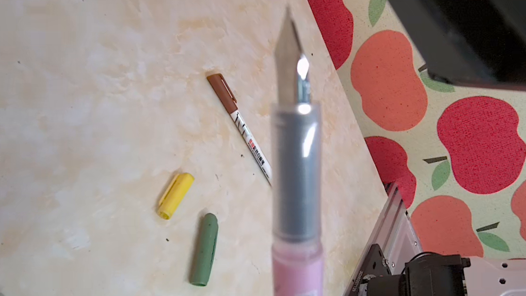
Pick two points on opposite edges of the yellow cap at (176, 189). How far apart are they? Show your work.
Real size ≈ 4.1 cm
Edges: (160, 216), (187, 173)
Size in pixels = √((187 - 160)² + (216 - 173)²) = 51 px
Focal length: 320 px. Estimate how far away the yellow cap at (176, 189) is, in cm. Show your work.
Distance from the camera = focal length · real size / size in pixels = 320 · 4.1 / 51 = 25.7 cm
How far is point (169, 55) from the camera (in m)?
0.301
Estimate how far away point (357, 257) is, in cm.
49.5
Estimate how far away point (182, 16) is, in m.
0.327
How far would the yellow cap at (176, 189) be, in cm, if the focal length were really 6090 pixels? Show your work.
Distance from the camera = focal length · real size / size in pixels = 6090 · 4.1 / 51 = 489.6 cm
